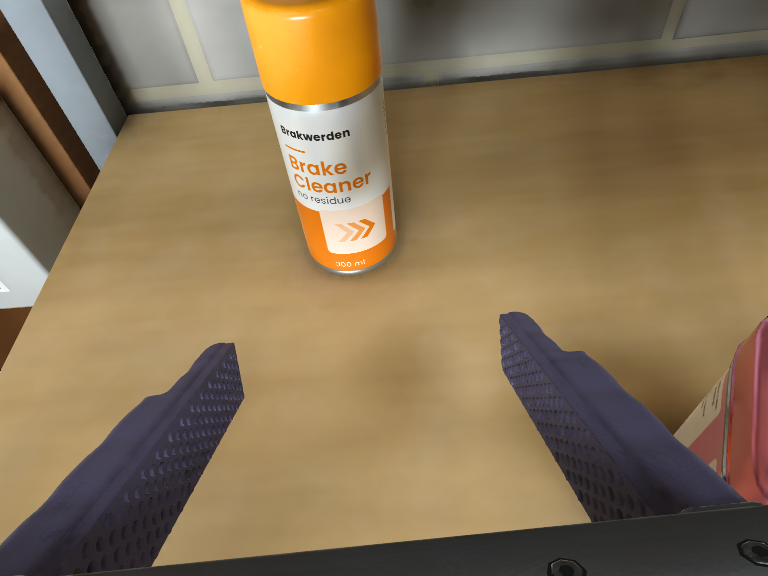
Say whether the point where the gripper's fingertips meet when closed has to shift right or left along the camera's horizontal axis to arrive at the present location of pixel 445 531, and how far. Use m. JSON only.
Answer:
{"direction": "right", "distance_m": 0.035}

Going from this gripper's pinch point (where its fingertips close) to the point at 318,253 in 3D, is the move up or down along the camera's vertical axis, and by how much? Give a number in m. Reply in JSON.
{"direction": "up", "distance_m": 0.050}

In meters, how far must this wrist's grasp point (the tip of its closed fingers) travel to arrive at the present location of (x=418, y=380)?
0.104

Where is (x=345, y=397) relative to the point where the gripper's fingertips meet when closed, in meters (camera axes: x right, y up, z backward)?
(-0.017, -0.036, -0.094)

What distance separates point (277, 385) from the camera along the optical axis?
30.9cm

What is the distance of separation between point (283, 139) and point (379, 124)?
5.4 cm

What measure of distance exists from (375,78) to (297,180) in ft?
0.248

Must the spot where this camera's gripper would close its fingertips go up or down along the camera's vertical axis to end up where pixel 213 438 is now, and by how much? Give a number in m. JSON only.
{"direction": "down", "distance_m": 0.022}

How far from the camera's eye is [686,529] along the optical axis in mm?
70

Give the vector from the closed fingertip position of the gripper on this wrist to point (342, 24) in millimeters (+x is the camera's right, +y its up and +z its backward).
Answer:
(-13, 146, -29)

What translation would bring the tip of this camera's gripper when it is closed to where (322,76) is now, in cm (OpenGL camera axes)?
(-2.4, 12.8, -4.3)

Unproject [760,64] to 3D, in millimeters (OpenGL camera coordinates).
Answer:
(350, 208, -485)

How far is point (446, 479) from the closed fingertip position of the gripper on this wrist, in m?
0.100

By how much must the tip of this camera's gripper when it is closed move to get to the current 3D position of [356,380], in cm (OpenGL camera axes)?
(-1.1, -2.7, -10.1)

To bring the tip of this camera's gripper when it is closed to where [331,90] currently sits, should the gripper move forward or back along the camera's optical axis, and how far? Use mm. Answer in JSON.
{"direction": "forward", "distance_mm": 49}

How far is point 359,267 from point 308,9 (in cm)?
16.8

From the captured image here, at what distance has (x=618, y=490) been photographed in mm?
103

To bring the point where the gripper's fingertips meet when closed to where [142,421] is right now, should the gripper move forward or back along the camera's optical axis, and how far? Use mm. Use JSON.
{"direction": "back", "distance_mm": 64}

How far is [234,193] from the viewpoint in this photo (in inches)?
16.83

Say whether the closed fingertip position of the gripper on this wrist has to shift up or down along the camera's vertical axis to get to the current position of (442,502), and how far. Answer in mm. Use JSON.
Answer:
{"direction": "down", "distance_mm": 80}
